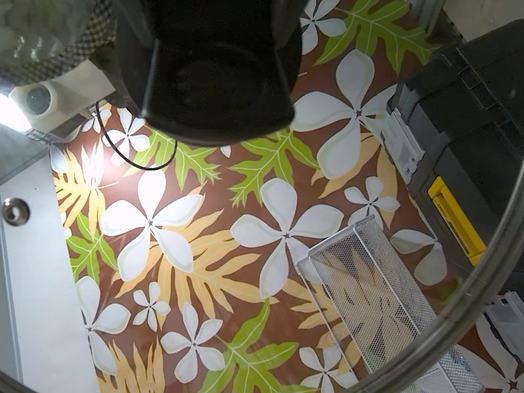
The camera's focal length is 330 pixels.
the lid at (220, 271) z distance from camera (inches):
27
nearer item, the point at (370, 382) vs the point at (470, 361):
point at (370, 382)
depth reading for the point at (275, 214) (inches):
27
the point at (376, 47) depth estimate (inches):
29
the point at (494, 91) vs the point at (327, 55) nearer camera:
point at (494, 91)
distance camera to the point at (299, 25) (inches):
4
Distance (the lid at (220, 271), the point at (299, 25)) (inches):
25
